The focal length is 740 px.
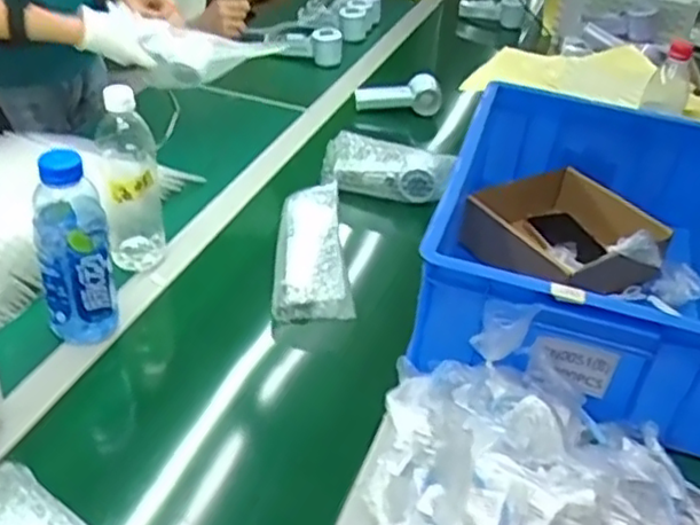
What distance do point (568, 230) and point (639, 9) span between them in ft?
2.22

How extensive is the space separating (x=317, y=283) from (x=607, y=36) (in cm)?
95.4

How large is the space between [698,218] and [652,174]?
0.306 feet

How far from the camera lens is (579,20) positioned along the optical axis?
5.064 feet

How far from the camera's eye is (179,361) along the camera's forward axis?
1030 millimetres

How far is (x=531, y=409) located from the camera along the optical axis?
68.2 centimetres

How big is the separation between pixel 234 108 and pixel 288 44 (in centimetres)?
19.3

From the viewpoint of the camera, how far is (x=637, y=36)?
59.37 inches

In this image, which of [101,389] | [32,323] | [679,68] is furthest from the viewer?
[679,68]

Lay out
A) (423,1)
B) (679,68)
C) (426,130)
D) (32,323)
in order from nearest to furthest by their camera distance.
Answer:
(32,323) < (679,68) < (426,130) < (423,1)

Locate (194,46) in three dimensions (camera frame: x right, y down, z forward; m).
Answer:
(-0.225, -0.312, 1.063)

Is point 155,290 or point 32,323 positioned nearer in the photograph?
point 32,323

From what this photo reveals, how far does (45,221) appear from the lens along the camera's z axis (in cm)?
71.9

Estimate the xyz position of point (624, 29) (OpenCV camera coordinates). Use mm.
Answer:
(550, -466, 1472)

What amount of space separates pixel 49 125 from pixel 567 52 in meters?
0.96

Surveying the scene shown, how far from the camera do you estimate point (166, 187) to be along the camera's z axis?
1.04 m

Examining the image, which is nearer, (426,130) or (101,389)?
(101,389)

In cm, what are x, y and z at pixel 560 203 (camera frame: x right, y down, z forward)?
(29.5, -8.2, 102.9)

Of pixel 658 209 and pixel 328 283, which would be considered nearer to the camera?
pixel 328 283

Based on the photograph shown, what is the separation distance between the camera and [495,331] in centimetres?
67.3

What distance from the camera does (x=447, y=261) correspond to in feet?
2.27

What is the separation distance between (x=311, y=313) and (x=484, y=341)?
0.800 feet

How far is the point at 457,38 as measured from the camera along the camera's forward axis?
1.91m
